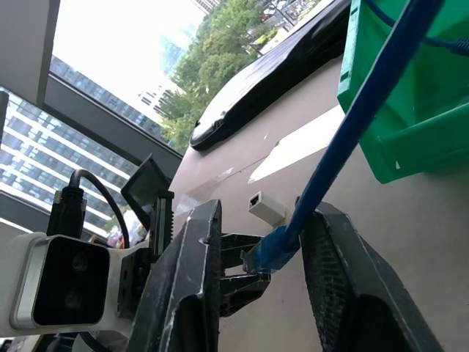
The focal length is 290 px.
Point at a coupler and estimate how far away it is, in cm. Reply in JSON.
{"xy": [267, 208], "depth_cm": 28.8}
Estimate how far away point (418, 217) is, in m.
0.181
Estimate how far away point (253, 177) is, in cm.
39.6
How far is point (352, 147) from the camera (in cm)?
6.5
